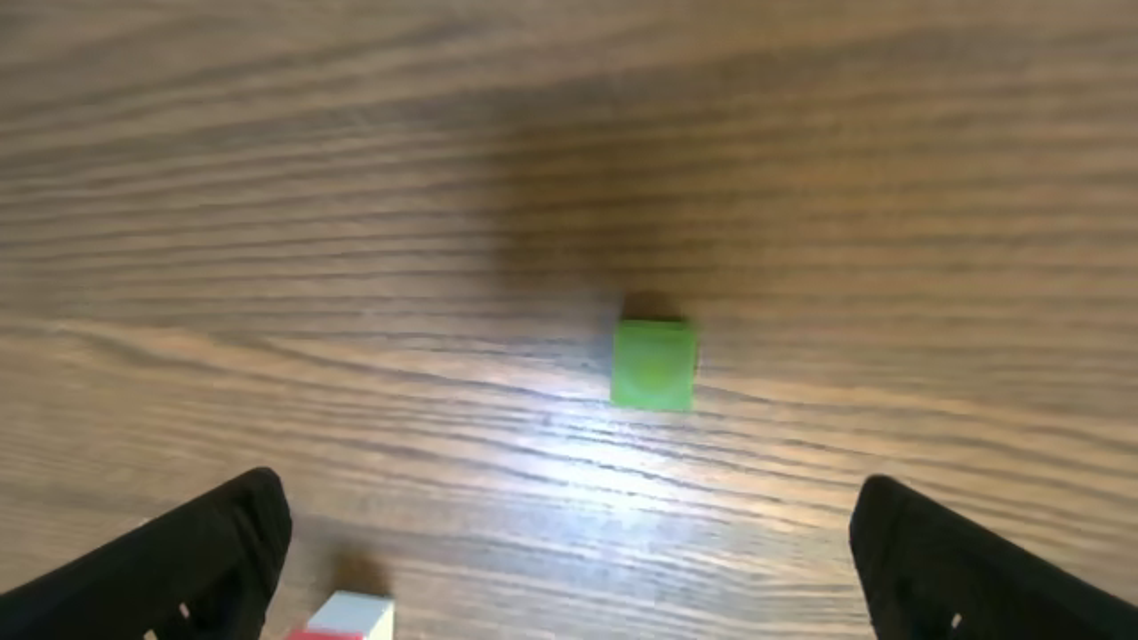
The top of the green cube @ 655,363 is 2.5 centimetres above the work surface.
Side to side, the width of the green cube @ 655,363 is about 2.7 centimetres.
